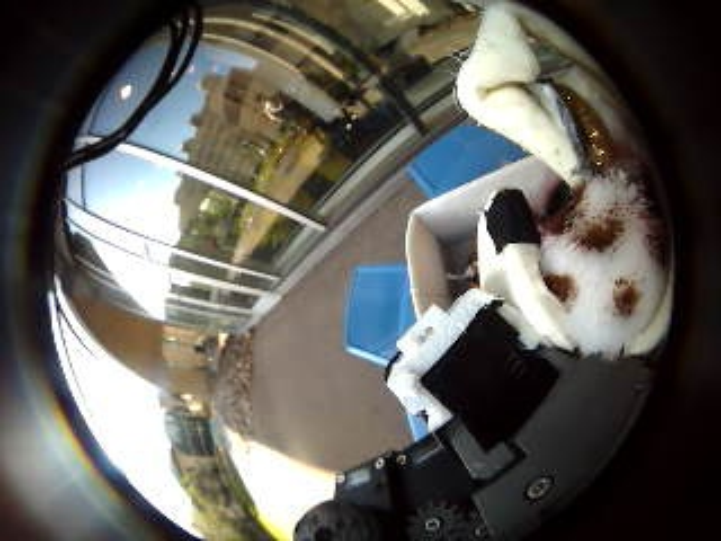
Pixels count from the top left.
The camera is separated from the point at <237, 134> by 0.89 m.
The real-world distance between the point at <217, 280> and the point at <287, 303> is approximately 1.08 m.
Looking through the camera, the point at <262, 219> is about 1.55 m away.
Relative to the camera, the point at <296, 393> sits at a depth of 1.76 m.
